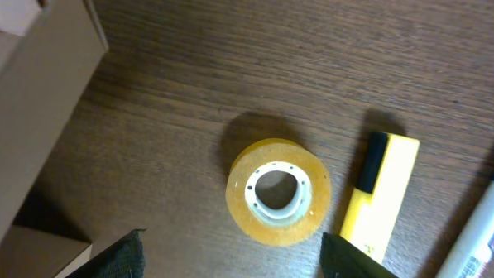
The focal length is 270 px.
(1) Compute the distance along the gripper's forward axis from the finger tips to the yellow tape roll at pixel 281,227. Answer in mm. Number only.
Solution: 42
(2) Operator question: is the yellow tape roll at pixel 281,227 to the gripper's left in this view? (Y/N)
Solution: N
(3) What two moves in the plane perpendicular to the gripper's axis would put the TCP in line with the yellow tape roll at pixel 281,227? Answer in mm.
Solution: 25 to the right; 28 down
